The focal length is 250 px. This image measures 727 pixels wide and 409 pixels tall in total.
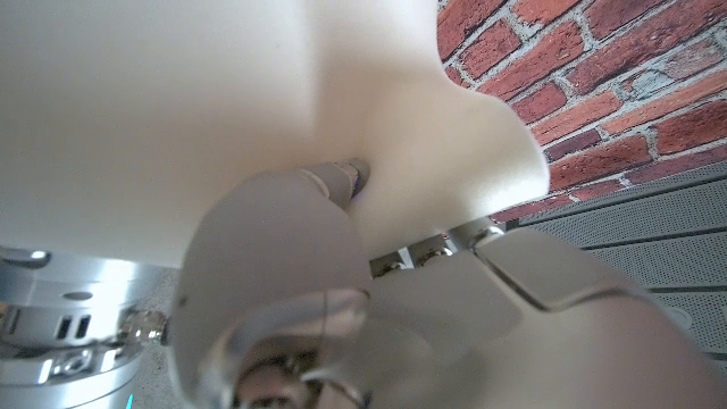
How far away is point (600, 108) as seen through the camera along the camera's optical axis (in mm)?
436

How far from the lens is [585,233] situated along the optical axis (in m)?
1.200

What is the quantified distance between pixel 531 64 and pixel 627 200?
1136 mm

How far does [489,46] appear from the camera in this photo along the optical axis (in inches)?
16.07

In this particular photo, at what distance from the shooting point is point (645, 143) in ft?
1.524

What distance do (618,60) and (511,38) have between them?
0.156 metres

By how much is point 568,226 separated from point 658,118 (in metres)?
1.003

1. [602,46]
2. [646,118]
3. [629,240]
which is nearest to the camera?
[602,46]

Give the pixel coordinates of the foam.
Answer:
(205,92)

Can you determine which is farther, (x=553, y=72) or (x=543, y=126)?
(x=543, y=126)

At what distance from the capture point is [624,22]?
340 mm

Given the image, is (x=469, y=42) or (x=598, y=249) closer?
(x=469, y=42)

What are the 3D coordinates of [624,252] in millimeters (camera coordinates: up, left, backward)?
(-166, -1146, -1087)

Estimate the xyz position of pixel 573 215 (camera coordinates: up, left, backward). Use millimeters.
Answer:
(-20, -1060, -1245)

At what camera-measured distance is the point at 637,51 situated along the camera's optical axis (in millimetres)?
362

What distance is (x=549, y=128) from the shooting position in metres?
0.490

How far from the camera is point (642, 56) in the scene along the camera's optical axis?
0.364m

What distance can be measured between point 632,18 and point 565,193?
34.4 cm
